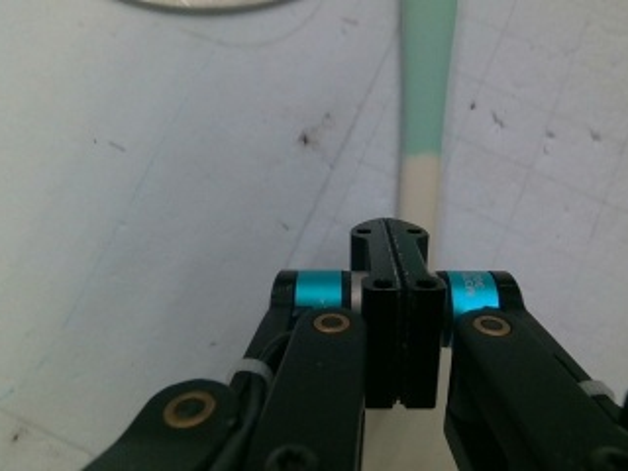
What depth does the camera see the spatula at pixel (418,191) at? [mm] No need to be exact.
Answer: 124
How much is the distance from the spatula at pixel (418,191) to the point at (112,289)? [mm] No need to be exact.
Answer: 93
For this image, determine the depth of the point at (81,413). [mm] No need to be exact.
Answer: 121
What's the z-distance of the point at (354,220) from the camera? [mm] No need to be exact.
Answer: 125
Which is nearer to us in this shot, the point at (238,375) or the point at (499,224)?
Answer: point at (238,375)
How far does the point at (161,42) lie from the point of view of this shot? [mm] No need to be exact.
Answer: 137
